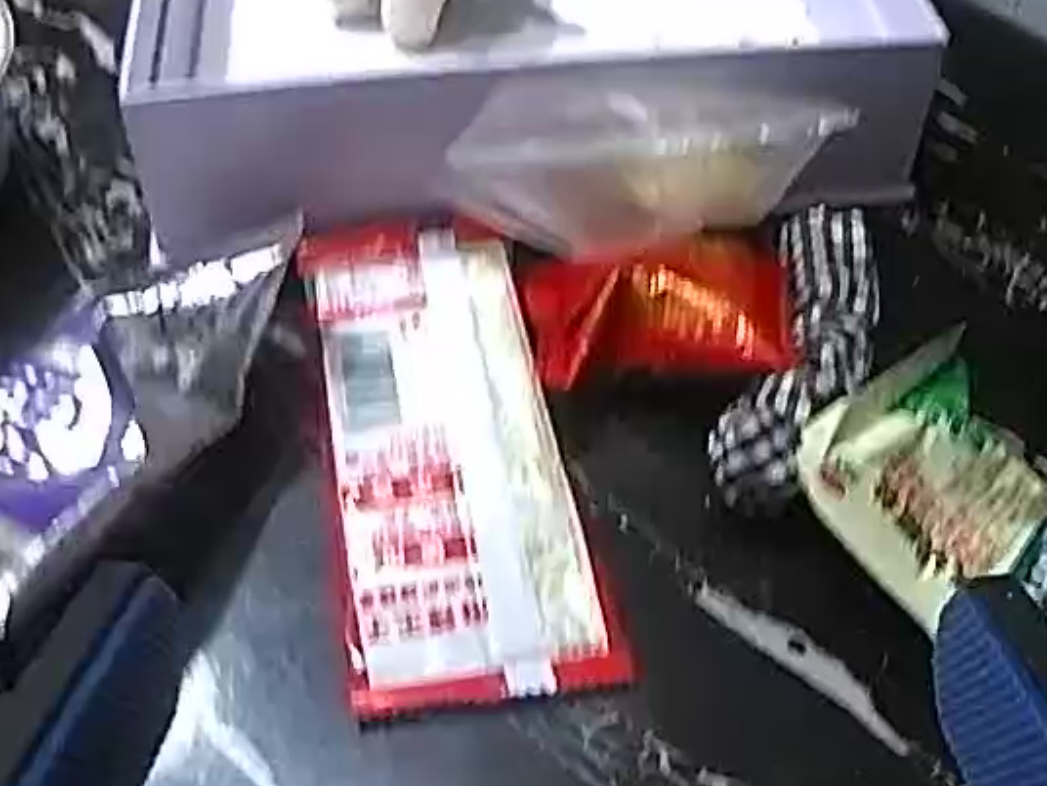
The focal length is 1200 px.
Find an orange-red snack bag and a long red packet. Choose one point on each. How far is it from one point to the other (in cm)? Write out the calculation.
Orange-red snack bag: at (661, 309), depth ≈ 28.1 cm
Long red packet: at (456, 485), depth ≈ 26.8 cm
Gap across the image ≈ 6.2 cm
Depth gap = 28.1 - 26.8 = 1.3 cm
Distance = √(gap across the image² + depth gap²) = √(6.2² + 1.3²) = 6.3 cm
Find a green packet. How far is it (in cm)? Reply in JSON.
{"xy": [944, 485], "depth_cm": 25.7}
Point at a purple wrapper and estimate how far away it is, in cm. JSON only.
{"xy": [55, 427], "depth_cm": 24.0}
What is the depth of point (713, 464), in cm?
26.7
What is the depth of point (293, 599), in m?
0.26
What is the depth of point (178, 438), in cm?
24.8
